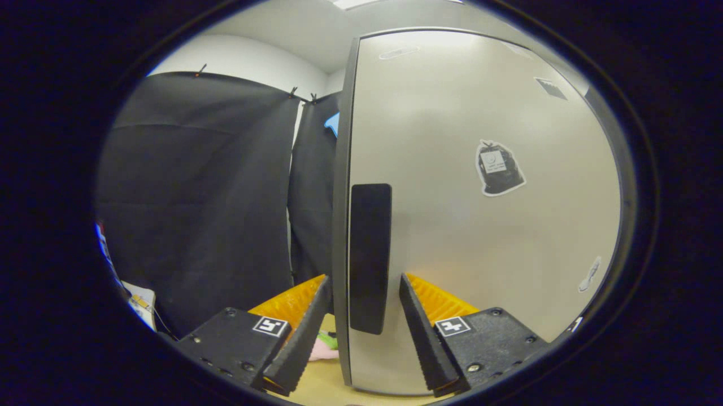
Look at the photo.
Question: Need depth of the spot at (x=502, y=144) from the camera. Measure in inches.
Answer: 4.5 in

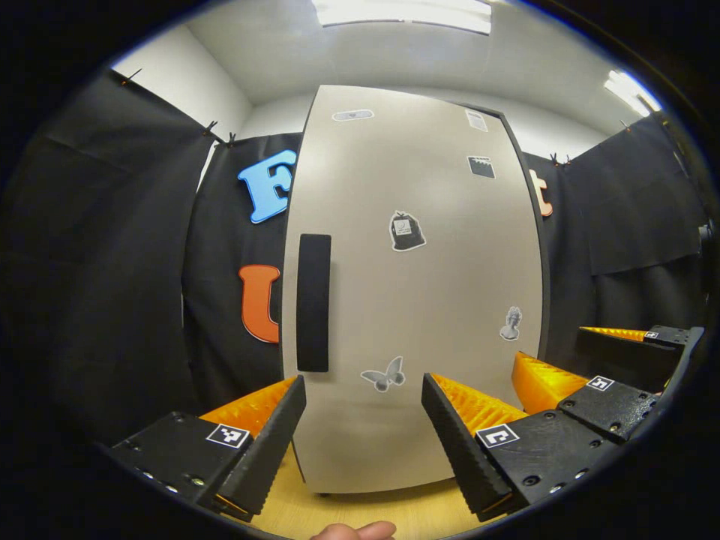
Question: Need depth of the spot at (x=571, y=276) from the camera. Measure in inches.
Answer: 29.1 in

